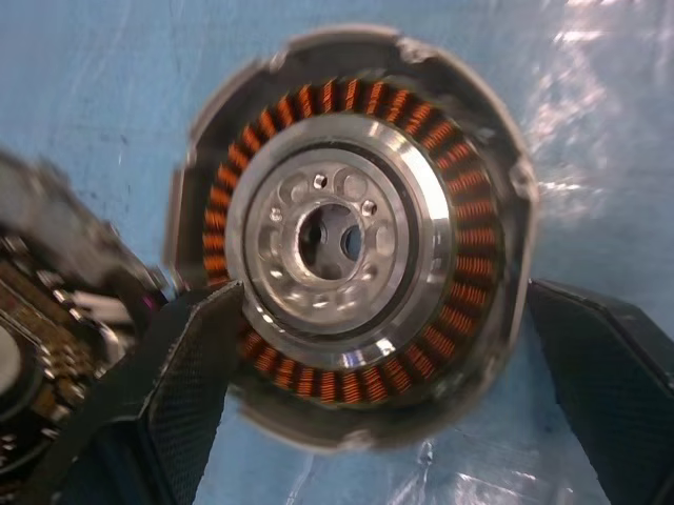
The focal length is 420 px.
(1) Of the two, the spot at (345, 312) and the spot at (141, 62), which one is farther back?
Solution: the spot at (141, 62)
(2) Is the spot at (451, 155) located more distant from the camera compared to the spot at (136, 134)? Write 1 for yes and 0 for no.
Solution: 0
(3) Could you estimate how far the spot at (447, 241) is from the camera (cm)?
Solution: 9.1 cm
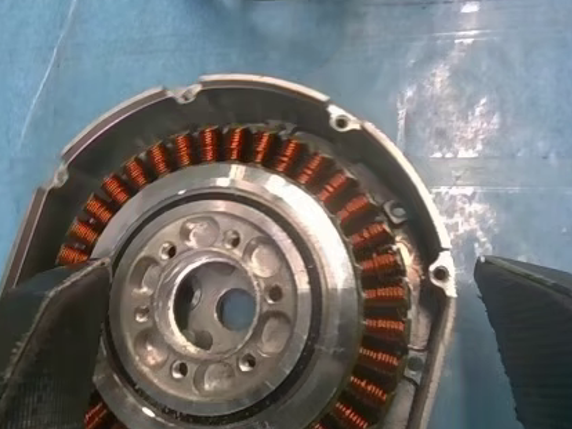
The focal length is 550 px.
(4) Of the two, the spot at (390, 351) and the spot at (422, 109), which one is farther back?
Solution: the spot at (422, 109)
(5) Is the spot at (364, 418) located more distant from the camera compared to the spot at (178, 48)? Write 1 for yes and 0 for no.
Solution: 0
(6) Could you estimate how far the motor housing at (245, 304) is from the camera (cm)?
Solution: 11.4 cm
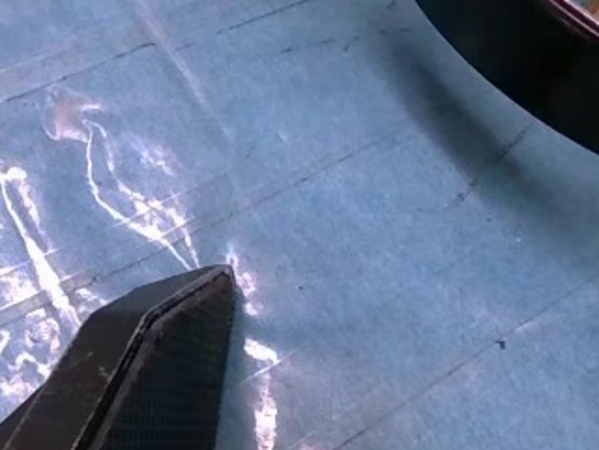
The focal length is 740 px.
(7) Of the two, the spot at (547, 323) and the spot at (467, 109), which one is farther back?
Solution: the spot at (467, 109)
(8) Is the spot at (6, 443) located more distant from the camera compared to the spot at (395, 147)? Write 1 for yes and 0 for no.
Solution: 0
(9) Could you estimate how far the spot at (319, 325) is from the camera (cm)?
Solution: 10.8 cm
